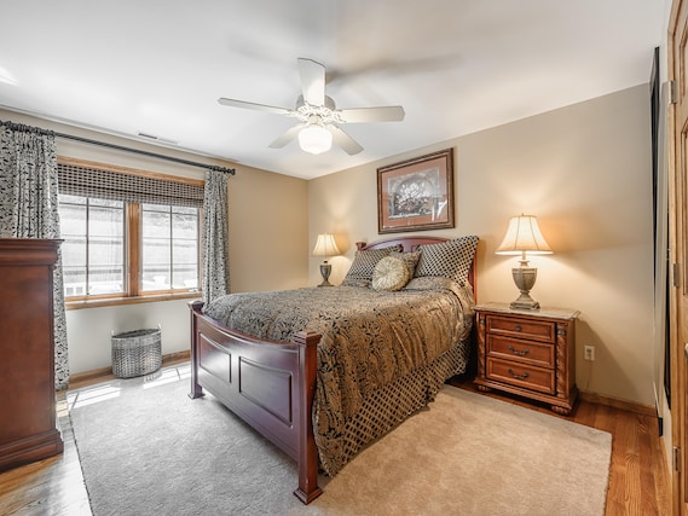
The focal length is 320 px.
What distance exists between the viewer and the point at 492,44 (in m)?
1.92

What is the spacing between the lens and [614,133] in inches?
95.6

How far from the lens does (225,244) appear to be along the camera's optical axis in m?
4.11

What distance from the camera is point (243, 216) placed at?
4.48m

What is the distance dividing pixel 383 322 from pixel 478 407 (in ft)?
3.91

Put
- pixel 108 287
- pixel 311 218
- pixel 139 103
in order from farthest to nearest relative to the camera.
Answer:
pixel 311 218, pixel 108 287, pixel 139 103

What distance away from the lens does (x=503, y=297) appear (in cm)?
305

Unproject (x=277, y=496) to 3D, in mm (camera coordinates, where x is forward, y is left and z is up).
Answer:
(1622, 332, -1209)

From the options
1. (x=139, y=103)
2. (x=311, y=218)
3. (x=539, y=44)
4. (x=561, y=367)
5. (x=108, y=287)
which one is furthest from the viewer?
(x=311, y=218)

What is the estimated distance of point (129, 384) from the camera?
311 cm

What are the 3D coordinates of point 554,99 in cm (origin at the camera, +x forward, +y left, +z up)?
(258, -178, 133)

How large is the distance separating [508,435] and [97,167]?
4367mm

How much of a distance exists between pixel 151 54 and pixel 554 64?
2699 mm

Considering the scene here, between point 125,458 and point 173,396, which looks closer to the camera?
point 125,458

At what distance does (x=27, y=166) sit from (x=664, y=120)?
477 cm

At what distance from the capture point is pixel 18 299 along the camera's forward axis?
6.49 feet

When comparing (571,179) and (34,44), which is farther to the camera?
(571,179)

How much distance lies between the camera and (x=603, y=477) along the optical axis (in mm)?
1627

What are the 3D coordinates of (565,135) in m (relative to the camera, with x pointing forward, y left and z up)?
(2.67, -1.94, 1.06)

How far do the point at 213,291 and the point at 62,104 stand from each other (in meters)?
2.25

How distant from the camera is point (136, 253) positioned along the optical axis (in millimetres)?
3658

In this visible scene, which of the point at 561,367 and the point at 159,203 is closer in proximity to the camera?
the point at 561,367

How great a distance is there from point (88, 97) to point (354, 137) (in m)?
2.32
